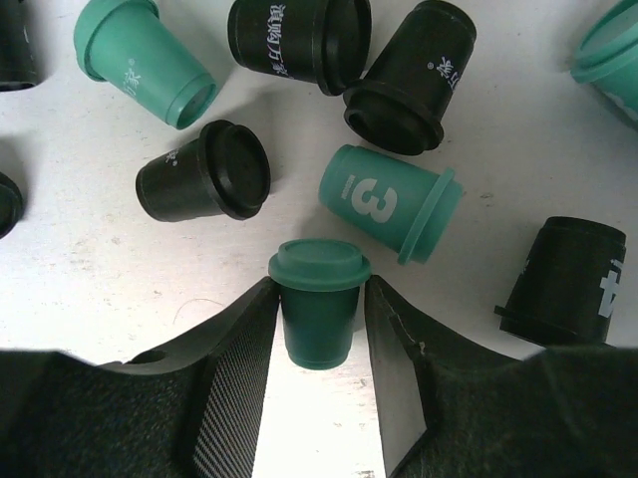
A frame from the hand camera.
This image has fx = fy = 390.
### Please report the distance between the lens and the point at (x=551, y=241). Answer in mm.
Roughly 128 millimeters.

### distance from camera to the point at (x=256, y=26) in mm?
Roughly 128 millimeters.

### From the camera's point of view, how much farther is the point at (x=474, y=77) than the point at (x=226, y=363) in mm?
Roughly 67 millimeters.

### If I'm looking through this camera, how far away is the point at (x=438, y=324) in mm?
Roughly 96 millimeters.

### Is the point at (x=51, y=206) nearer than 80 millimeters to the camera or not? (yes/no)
No.

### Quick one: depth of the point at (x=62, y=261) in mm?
Roughly 180 millimeters.

